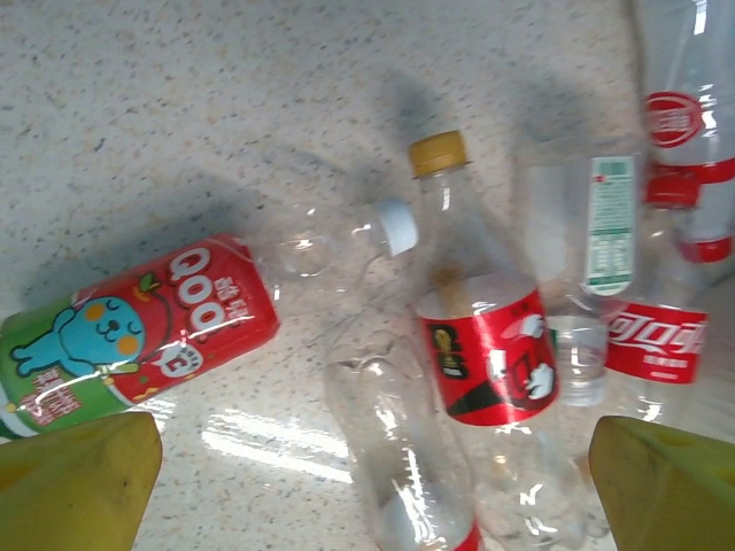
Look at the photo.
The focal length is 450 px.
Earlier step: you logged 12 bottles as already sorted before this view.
Can you see whether the yellow-capped bottle at (482, 346) or the white-capped Qoo bottle at (139, 333) is farther from the camera?
Answer: the yellow-capped bottle
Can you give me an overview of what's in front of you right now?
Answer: Several empty clear drink bottles lie on a pale speckled surface, most of them crowded together on the right. A bottle with a colourful cartoon label lies apart on the left. My two yellowish gripper fingers show at the bottom corners.
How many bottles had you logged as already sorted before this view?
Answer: 12 bottles
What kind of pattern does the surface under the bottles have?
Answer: Small dark speckles on a pale background
How far from the camera would you say the surface at (108, 406) is (m)?
Answer: 0.19 m
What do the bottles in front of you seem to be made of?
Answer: Clear plastic
